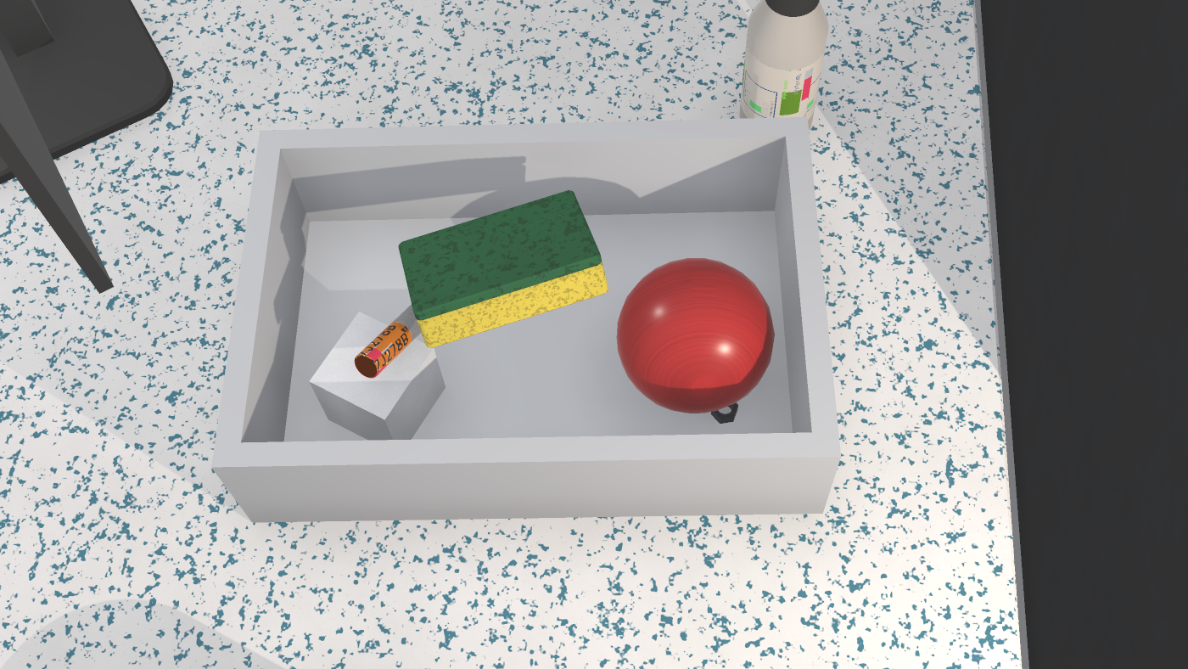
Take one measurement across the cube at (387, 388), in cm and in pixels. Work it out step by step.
True size: about 6.2 cm
Opposite edges: (331, 351), (426, 414)
Size in pixels = sqrt((426 - 331)^2 + (414 - 351)^2) = 114 px
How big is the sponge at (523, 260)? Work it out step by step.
True size: about 9.6 cm
Opposite edges: (409, 297), (593, 239)
Size in pixels = sqrt((593 - 409)^2 + (297 - 239)^2) = 193 px
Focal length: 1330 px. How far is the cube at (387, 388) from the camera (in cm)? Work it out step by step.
Depth = focal length * true size / size in pixels = 1330 * 6.2 / 114 = 72.3 cm
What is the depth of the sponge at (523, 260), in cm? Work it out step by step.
Depth = focal length * true size / size in pixels = 1330 * 9.6 / 193 = 66.2 cm
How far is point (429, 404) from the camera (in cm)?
72.4
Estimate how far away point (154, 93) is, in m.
0.832
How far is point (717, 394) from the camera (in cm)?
67.5
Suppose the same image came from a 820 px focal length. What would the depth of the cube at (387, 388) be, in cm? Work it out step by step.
Depth = focal length * true size / size in pixels = 820 * 6.2 / 114 = 44.6 cm
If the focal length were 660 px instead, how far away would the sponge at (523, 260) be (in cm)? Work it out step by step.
Depth = focal length * true size / size in pixels = 660 * 9.6 / 193 = 32.8 cm
